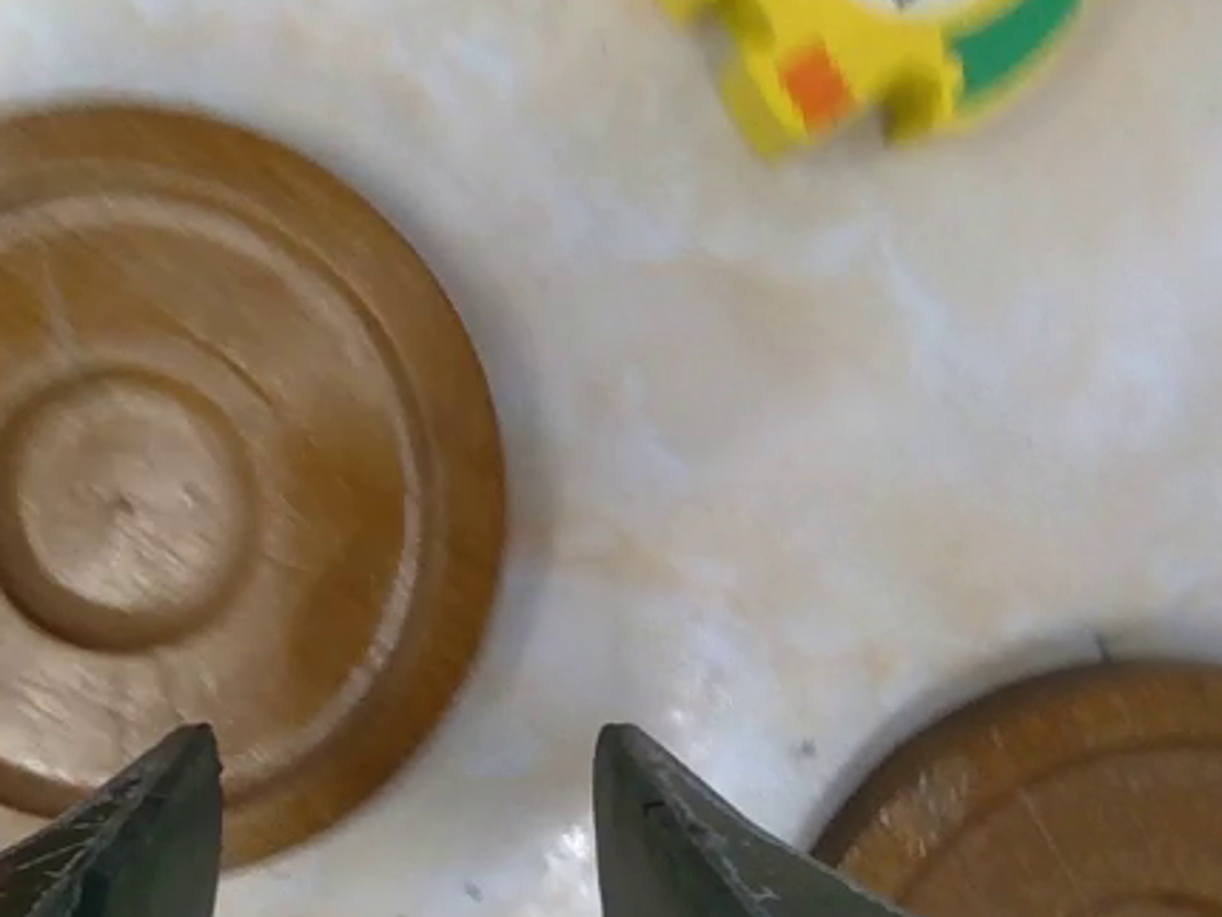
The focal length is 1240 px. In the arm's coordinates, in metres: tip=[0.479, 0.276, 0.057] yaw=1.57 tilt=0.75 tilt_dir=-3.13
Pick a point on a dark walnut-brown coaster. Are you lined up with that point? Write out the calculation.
Dark walnut-brown coaster: at (1155, 821)
Going straight down, the gripper lands at: (412, 701)
Gap right in the image ≈ 0.108 m
Gap up in the image ≈ -0.017 m
Image right, in the arm's axes = (cos(yaw), sin(yaw)) = (cos(1.57), sin(1.57)) = (0.001, 1.000)
Image up, in the arm's axes = (-sin(yaw), cos(yaw)) = (-1.000, 0.001)
Move = gap right * image right + gap up * image up = 0.108 * (0.001, 1.000) + (-0.017) * (-1.000, 0.001) = (0.017, 0.108) m
New position = tip + move = (0.479, 0.276) + (0.017, 0.108) = (0.496, 0.384) m
Distance to move = sqrt(0.017^2 + 0.108^2) = 0.109 m
Lined up (within 0.02 m)? 0.109 >= 0.02, so no
